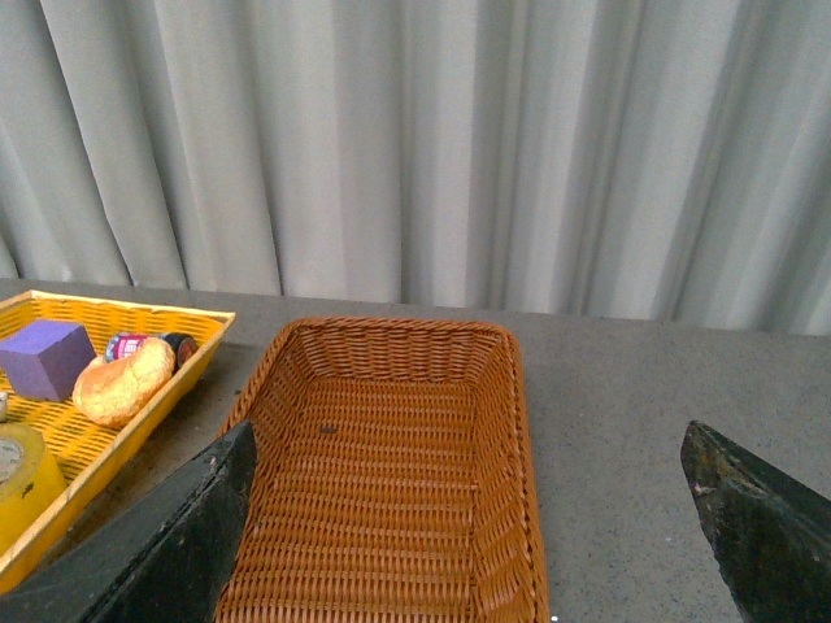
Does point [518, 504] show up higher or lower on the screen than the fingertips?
lower
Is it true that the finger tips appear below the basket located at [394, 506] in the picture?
no
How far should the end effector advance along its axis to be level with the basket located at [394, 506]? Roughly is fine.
around 20 cm
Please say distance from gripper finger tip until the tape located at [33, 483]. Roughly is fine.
around 40 cm
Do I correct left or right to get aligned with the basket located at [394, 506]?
left
